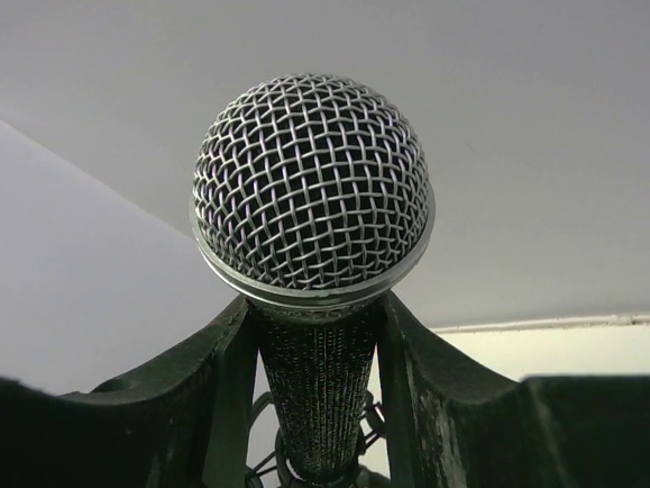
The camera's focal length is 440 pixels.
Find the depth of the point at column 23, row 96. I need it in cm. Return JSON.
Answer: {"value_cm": 73.8}
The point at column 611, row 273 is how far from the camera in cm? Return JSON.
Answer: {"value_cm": 51.1}
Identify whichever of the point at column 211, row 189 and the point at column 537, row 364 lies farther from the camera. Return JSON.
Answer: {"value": "point at column 537, row 364"}
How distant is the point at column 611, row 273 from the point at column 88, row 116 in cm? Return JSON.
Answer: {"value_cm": 78.3}
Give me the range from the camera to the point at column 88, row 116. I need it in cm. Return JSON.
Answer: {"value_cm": 70.7}
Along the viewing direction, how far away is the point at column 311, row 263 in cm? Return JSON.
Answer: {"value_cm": 8.7}
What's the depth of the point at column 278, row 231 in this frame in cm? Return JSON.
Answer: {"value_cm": 8.5}
